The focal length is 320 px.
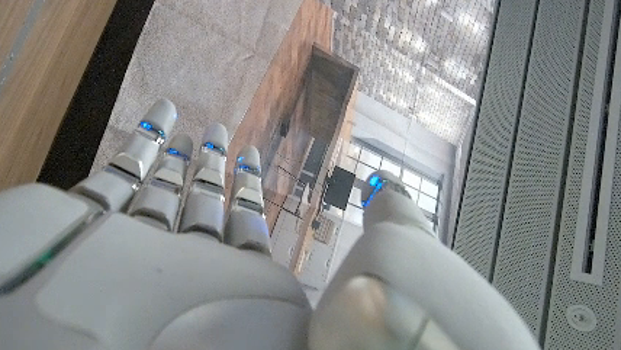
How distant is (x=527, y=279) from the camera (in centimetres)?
135.8

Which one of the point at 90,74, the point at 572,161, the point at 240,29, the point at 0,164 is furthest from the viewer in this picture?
the point at 572,161

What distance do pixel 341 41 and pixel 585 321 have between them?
3.806 ft

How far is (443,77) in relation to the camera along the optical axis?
2.779 ft

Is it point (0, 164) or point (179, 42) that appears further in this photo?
point (179, 42)

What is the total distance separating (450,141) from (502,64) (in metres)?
1.186

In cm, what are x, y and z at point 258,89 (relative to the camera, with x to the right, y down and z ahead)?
(-10.4, -15.5, 61.0)

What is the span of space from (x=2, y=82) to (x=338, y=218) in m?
0.580

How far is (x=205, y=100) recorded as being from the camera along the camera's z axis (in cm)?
56.0

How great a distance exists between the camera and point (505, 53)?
1781 mm

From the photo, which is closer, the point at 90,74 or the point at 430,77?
the point at 90,74

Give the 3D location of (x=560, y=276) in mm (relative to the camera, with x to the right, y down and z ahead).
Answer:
(846, 319, 1284)

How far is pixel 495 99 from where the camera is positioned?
1.730 metres

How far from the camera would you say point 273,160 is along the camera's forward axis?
62.5 cm

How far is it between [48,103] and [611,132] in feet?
5.521

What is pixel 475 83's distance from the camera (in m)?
0.901

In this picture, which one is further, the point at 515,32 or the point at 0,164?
the point at 515,32

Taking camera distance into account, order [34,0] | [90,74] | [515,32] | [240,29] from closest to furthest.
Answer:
[34,0], [90,74], [240,29], [515,32]

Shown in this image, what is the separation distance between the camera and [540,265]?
1.342m

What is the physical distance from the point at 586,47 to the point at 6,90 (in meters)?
1.897

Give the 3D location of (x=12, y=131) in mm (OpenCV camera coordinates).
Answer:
(-345, -46, 321)

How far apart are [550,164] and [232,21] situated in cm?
139.3

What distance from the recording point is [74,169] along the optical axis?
18.55 inches
